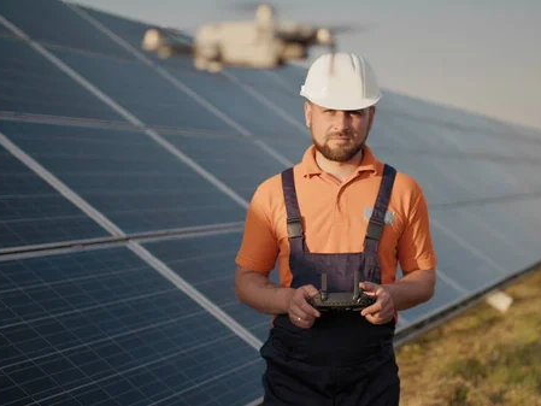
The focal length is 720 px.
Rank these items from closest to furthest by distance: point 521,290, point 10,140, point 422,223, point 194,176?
point 422,223 → point 10,140 → point 194,176 → point 521,290

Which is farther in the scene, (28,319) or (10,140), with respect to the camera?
(10,140)

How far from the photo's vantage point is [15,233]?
4.90m

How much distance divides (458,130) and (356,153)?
18.2m

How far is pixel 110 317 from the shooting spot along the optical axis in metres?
4.57

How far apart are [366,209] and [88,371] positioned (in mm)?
1883

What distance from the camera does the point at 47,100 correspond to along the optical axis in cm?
714

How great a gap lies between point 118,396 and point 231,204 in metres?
3.40

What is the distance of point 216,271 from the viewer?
5784 mm

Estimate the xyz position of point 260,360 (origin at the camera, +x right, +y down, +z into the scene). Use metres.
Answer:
(-0.06, 1.07, 4.89)

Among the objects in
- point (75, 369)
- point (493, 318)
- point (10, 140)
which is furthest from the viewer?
point (493, 318)

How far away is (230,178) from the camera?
25.5 ft

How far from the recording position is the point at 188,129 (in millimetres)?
8521

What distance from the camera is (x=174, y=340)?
15.3 feet

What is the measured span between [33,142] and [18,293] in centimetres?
216

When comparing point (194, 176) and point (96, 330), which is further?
point (194, 176)

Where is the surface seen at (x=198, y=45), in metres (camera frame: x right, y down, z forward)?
(-1.20, -2.62, 12.00)

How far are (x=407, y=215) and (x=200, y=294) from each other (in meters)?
2.46

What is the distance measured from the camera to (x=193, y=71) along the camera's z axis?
11271 mm

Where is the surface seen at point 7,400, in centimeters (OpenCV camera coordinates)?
(-126, 95, 354)

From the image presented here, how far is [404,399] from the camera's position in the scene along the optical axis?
6981mm

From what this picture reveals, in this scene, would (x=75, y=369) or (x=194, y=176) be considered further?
(x=194, y=176)

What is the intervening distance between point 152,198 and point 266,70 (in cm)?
905
